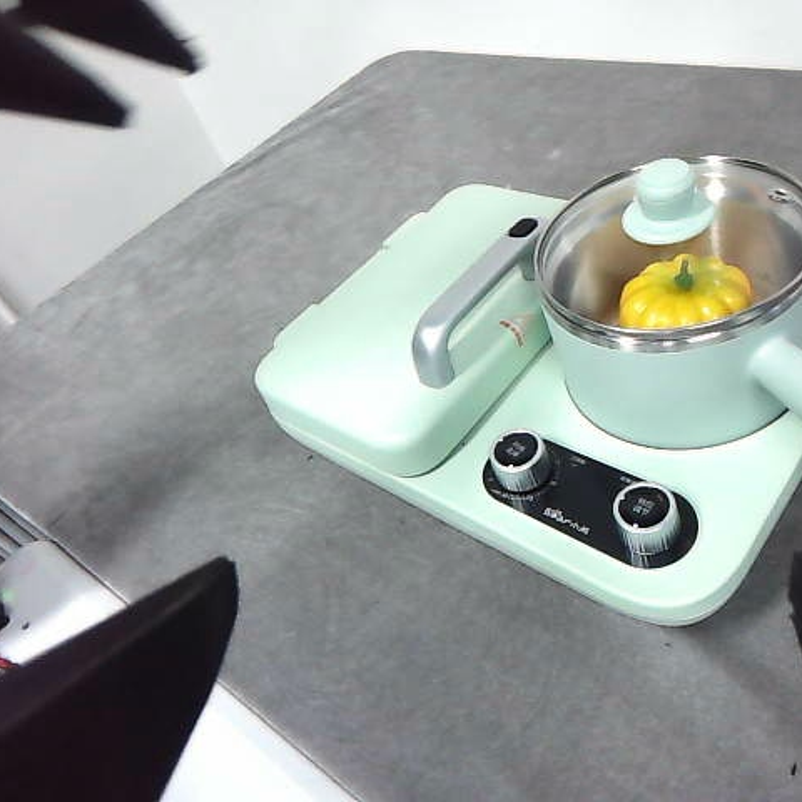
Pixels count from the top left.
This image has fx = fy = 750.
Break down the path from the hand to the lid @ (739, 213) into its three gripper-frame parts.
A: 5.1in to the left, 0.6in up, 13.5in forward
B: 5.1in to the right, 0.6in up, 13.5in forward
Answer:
B
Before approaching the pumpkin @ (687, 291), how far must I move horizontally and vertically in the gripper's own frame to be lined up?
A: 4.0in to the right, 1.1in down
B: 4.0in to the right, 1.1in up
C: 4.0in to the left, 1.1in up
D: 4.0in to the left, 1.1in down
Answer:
A
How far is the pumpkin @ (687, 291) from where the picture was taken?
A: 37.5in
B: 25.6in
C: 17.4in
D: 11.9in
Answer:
C
